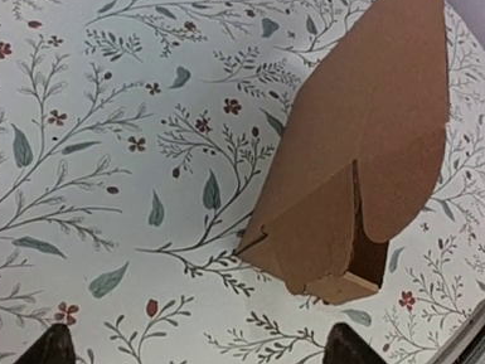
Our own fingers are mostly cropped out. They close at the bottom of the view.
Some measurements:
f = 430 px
How far ahead of the fingertips, along the approach axis, is the cardboard at x=355, y=168? Give it in centimetres. Answer: 10.3 centimeters
So is the cardboard at x=355, y=168 left of the fingers, or right of them? Answer: right
